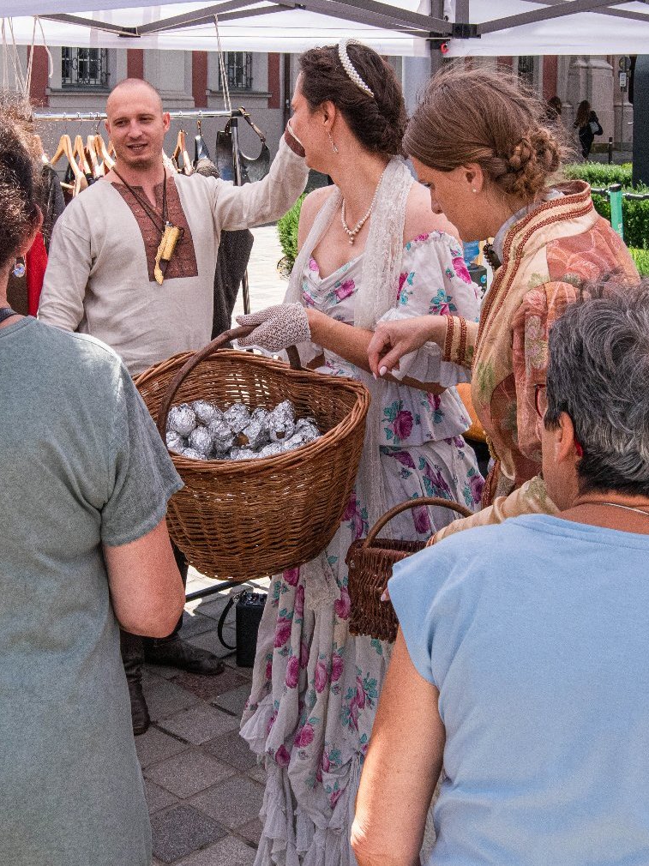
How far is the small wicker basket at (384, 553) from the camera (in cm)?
253.7
